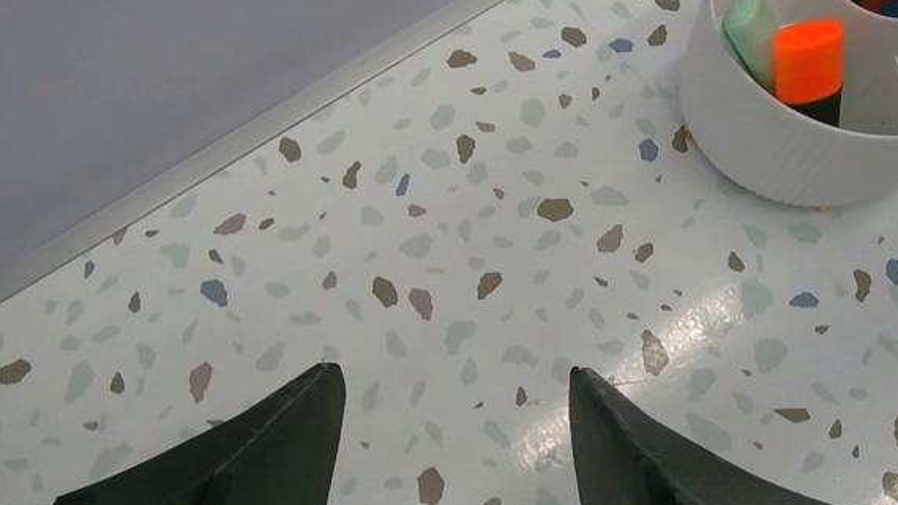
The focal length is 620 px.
> Jaw opening for the orange-and-black highlighter at (805, 48)? [centimeters] Leave out the unit.
2.7
> What's the depth to the orange-and-black highlighter at (805, 48)? [centimeters] Leave out the unit.
25.2
> What's the depth of the pale green pen at (750, 27) in this frame? [centimeters] Leave out the unit.
26.6
